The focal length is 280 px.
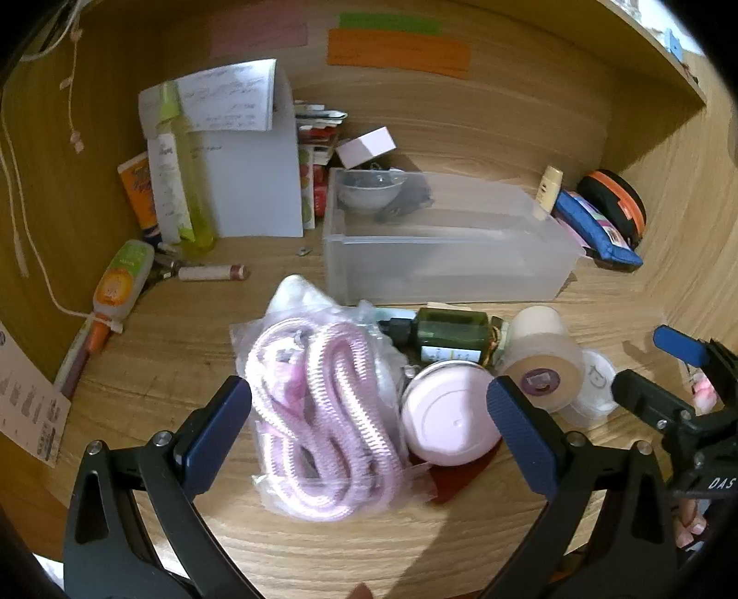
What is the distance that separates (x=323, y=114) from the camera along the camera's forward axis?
0.284 meters

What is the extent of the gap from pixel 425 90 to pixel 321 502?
465 millimetres

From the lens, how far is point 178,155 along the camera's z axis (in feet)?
0.720

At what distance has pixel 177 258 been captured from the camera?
0.286 meters

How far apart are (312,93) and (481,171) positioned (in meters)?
0.295

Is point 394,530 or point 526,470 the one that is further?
point 394,530

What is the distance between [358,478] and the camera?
10.8 cm

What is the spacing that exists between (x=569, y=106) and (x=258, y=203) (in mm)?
527

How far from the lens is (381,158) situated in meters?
0.364

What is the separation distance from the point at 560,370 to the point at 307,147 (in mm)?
320

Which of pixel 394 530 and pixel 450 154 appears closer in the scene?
pixel 394 530

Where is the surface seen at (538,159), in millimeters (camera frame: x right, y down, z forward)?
(298, -247, 391)

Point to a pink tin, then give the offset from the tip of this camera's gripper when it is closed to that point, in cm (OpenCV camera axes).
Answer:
(450, 415), offset (4.4, 2.8, 1.0)

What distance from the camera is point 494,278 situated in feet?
0.784

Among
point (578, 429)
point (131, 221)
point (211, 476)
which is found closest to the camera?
point (211, 476)

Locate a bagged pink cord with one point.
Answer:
(318, 415)

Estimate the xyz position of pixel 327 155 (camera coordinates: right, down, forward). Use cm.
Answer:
(-4.8, -16.8, 30.1)

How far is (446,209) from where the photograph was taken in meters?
0.351

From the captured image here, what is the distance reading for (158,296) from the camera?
24.8 centimetres
